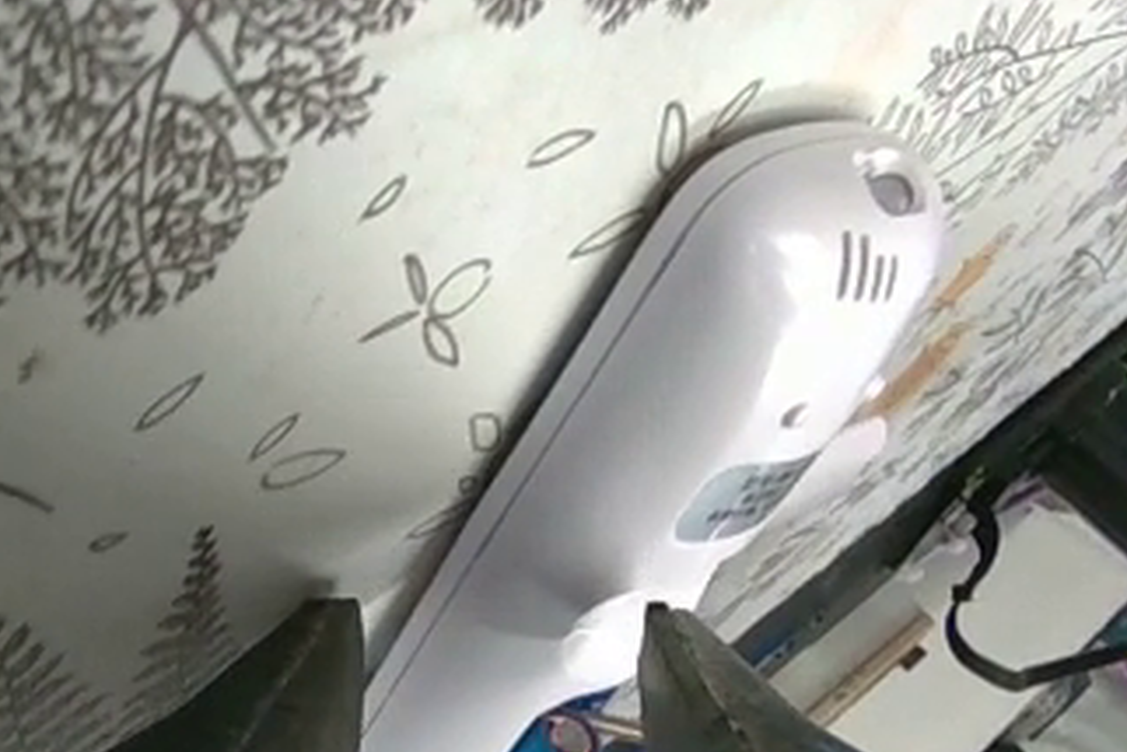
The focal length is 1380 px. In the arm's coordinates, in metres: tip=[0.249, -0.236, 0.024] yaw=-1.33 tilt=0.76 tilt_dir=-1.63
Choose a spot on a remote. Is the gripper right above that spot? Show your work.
Remote: pixel (642, 403)
Going straight down, the gripper lands at: (414, 547)
Gap right in the image ≈ 0.022 m
Gap up in the image ≈ 0.020 m
Image right, in the arm's axes = (cos(yaw), sin(yaw)) = (cos(-1.33), sin(-1.33)) = (0.238, -0.971)
Image up, in the arm's axes = (-sin(yaw), cos(yaw)) = (0.971, 0.238)
Move = gap right × image right + gap up × image up = 0.022 × (0.238, -0.971) + 0.020 × (0.971, 0.238) = (0.025, -0.017) m
Target = tip + move = (0.249, -0.236) + (0.025, -0.017) = (0.274, -0.253) m
Distance to move = √(0.025² + (-0.017)²) = 0.030 m
Lined up (within 0.02 m)? 0.030 ≥ 0.02, so no
